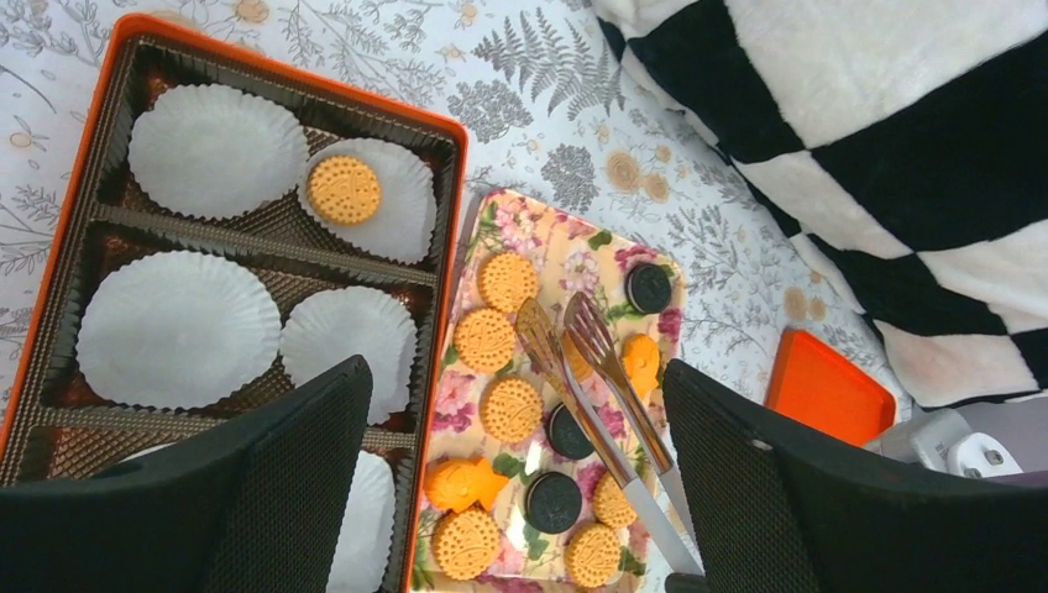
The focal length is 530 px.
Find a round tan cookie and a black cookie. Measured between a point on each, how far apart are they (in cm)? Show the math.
Round tan cookie: pixel (467, 536), depth ≈ 37.1 cm
Black cookie: pixel (555, 494), depth ≈ 40.5 cm
Gap across the image ≈ 6.6 cm
Depth gap = 40.5 - 37.1 = 3.4 cm
Distance = sqrt(gap across the image^2 + depth gap^2) = sqrt(6.6^2 + 3.4^2) = 7.4 cm
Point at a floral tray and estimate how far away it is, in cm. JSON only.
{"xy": [583, 258], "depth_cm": 46.0}
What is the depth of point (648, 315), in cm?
48.7
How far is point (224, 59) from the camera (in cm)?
30.6
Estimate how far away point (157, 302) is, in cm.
31.1
